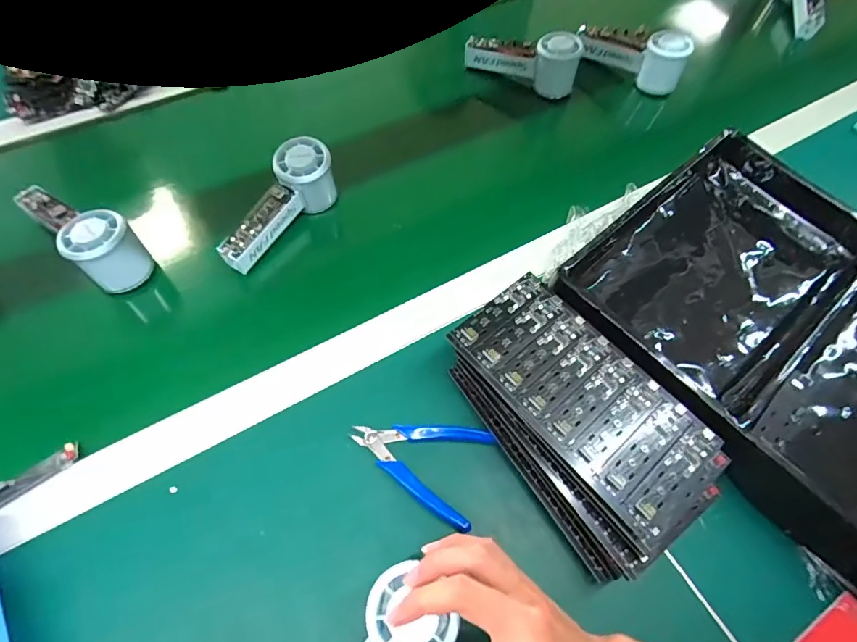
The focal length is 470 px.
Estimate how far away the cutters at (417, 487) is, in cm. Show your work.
Edges: (350, 436), (494, 437)
Physical span ≈ 11.9 cm
Span in pixels = √((494 - 350)² + (437 - 436)²) = 144 px
Depth = focal length · physical span / span in pixels = 470 · 11.9 / 144 = 38.8 cm
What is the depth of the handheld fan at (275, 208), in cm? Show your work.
Edges: (322, 142), (242, 274)
Physical span ≈ 15.9 cm
Span in pixels = √((322 - 242)² + (274 - 142)²) = 154 px
Depth = focal length · physical span / span in pixels = 470 · 15.9 / 154 = 48.5 cm
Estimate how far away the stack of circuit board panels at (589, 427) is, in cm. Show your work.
Edges: (492, 300), (679, 536)
Physical span ≈ 24.7 cm
Span in pixels = √((679 - 492)² + (536 - 300)²) = 301 px
Depth = focal length · physical span / span in pixels = 470 · 24.7 / 301 = 38.6 cm
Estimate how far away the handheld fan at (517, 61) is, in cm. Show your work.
Edges: (469, 37), (577, 72)
Physical span ≈ 15.4 cm
Span in pixels = √((577 - 469)² + (72 - 37)²) = 114 px
Depth = focal length · physical span / span in pixels = 470 · 15.4 / 114 = 63.5 cm
